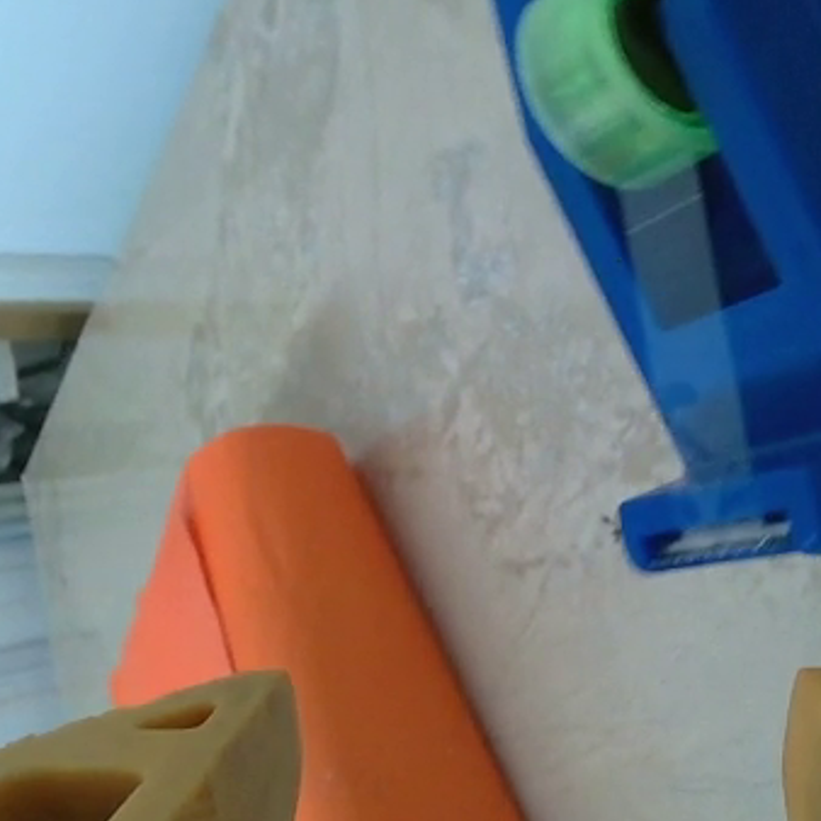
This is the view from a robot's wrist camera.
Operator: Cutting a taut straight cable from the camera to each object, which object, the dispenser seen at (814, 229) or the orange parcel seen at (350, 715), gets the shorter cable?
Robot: the dispenser
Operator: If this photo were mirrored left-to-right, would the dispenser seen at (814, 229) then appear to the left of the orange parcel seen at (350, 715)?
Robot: yes
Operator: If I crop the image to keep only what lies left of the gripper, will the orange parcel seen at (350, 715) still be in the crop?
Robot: yes
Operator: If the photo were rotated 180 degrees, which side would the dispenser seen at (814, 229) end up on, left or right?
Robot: left
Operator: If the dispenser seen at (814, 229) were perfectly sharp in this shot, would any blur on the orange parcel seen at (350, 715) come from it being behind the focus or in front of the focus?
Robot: behind the focus
